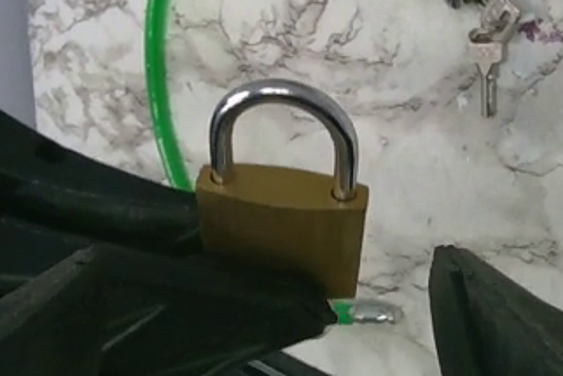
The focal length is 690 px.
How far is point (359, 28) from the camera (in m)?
0.36
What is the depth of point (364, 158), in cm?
37.1
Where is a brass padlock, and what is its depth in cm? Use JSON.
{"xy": [268, 215], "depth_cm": 14.3}
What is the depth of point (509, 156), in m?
0.31
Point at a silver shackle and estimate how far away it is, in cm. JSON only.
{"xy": [271, 91], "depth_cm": 13.4}
